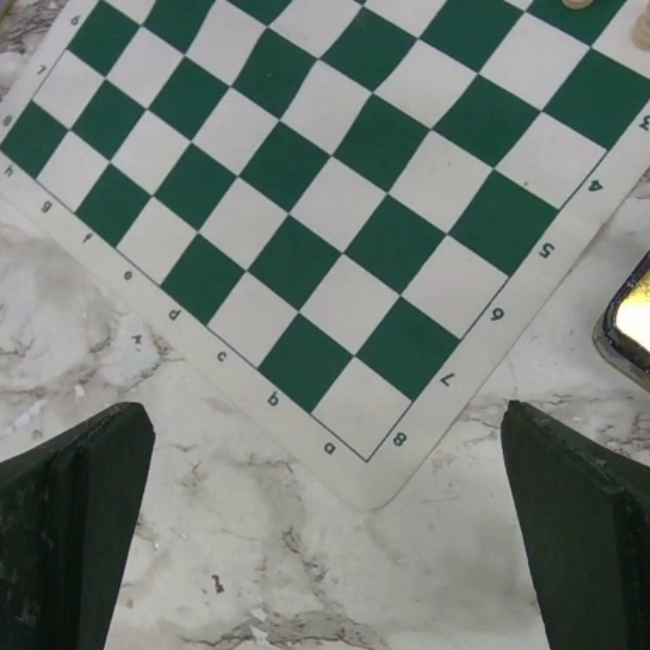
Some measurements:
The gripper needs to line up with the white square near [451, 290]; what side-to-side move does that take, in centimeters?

Measured sideways from the fingers, the position of the white square near [451, 290] is 5.6 cm to the right.

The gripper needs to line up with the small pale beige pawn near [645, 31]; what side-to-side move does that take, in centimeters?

Measured sideways from the fingers, the position of the small pale beige pawn near [645, 31] is 14.2 cm to the right.

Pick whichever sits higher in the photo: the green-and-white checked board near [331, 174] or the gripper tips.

The green-and-white checked board near [331, 174] is higher in the photo.

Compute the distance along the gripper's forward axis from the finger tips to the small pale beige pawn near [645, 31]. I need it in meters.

The small pale beige pawn near [645, 31] lies ahead of the gripper tips, along the gripper axis, by 0.203 m.

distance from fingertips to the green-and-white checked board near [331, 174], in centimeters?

The distance from the fingertips to the green-and-white checked board near [331, 174] is 19.4 cm.

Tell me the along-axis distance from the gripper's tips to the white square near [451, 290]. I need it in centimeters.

The fingertips would come level with the white square near [451, 290] after a forward move of 12.4 cm.

